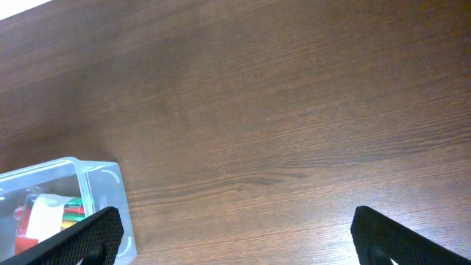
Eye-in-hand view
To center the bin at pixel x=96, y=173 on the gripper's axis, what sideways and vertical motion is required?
Left 19.6 cm, down 12.3 cm
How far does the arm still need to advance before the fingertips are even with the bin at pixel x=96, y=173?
21.0 cm
